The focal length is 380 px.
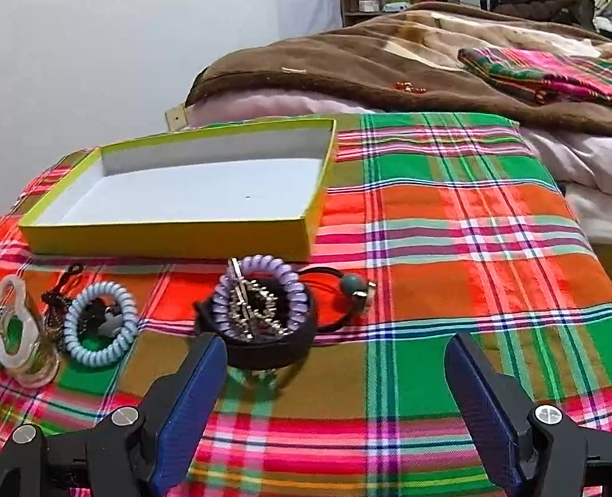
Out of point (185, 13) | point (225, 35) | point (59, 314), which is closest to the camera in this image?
point (59, 314)

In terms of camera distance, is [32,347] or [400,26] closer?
[32,347]

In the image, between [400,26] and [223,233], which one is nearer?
[223,233]

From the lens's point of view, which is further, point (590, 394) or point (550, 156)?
point (550, 156)

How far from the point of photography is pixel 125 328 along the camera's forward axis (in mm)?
196

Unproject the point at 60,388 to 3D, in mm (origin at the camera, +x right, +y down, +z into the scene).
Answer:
(-148, 83, 180)

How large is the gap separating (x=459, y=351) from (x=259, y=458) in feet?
0.323

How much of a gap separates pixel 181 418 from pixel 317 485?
0.273 feet

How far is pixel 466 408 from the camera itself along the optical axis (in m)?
0.092

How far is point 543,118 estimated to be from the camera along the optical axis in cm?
42.8

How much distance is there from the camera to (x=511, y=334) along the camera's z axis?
16.6 cm

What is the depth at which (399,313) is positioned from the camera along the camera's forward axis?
0.625ft

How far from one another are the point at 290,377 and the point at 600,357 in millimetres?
158

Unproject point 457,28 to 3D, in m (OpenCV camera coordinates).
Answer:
(0.433, -0.645, 0.900)

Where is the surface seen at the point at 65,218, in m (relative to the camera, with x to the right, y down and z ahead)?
(-0.250, -0.030, 0.332)

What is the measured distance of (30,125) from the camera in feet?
2.595

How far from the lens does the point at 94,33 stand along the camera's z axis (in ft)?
2.849

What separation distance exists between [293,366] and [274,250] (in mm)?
77

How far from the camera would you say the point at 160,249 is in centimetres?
24.8

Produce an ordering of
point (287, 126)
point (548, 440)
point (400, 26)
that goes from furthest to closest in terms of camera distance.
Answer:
point (400, 26)
point (287, 126)
point (548, 440)

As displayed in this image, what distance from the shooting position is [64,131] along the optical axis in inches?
35.29

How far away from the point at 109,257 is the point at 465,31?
1.068 m

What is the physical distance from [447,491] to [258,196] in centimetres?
24.3
